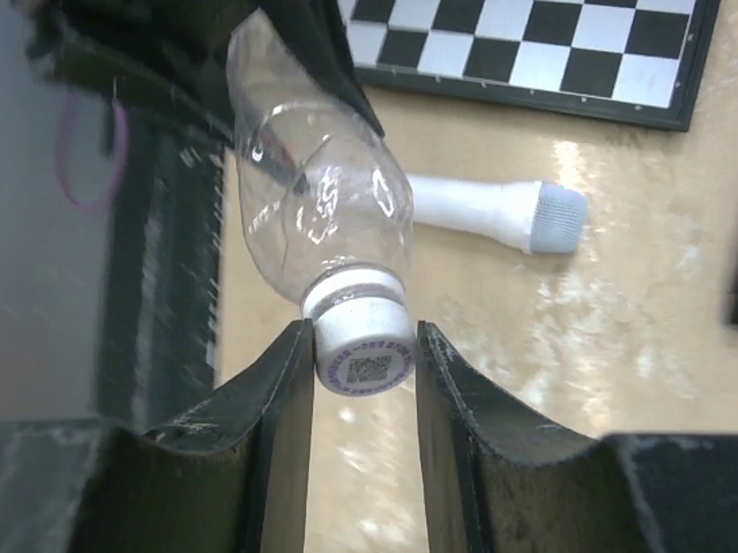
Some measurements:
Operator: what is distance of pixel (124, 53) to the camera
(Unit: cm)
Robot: 17.6
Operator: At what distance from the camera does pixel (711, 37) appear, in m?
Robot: 0.346
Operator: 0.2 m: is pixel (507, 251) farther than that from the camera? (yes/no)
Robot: Yes.
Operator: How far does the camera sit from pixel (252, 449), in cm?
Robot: 3.5
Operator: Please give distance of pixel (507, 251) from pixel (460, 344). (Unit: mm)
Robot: 74
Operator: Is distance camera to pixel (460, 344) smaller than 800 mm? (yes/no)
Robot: Yes.
